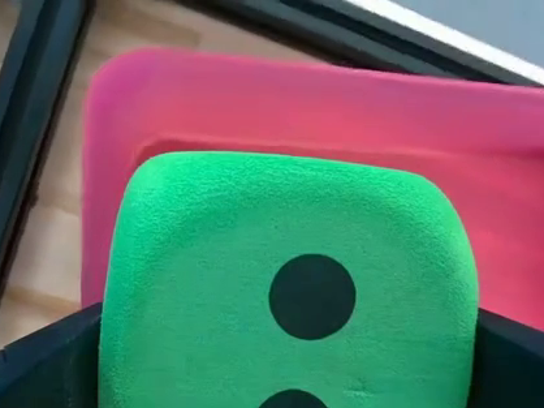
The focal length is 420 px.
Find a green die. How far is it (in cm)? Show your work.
Location: (288, 317)
Edges: (104, 310), (475, 310)
Size in pixels = 475 - 104 = 371 px
True size ~ 7.3 cm
Distance = focal length * true size / size in pixels = 420 * 7.3 / 371 = 8.3 cm
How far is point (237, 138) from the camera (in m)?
0.189
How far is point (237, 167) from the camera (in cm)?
7.9
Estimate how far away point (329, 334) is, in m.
0.081
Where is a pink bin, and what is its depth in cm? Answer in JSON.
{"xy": [538, 155], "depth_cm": 21.9}
